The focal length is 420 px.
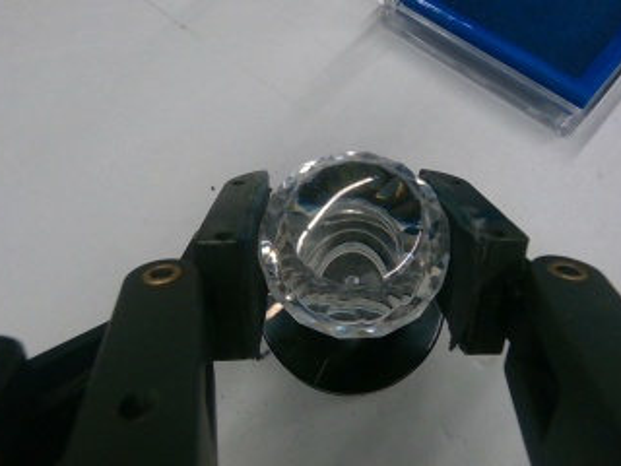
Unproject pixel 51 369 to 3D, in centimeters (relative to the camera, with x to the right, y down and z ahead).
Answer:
(-4.1, 2.2, 6.8)

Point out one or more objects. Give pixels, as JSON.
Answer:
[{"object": "stamp", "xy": [354, 255]}]

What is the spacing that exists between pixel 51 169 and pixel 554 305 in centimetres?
17.8

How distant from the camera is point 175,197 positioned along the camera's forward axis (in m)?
0.158

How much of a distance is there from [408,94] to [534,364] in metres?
0.120

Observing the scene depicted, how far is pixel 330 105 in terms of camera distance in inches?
6.48

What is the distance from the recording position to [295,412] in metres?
0.129

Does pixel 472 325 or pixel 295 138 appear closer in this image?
pixel 472 325

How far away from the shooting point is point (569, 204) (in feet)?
0.464

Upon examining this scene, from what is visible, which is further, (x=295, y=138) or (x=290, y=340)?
(x=295, y=138)

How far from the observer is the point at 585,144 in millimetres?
148

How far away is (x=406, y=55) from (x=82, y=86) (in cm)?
13.7

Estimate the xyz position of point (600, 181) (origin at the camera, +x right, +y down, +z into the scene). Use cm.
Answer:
(10.1, -1.8, 14.3)

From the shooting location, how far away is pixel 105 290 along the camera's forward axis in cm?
14.9

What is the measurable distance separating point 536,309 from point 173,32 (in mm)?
183

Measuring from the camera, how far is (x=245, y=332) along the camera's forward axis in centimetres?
8.6

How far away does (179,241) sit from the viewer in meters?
0.152

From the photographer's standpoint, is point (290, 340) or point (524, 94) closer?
point (290, 340)
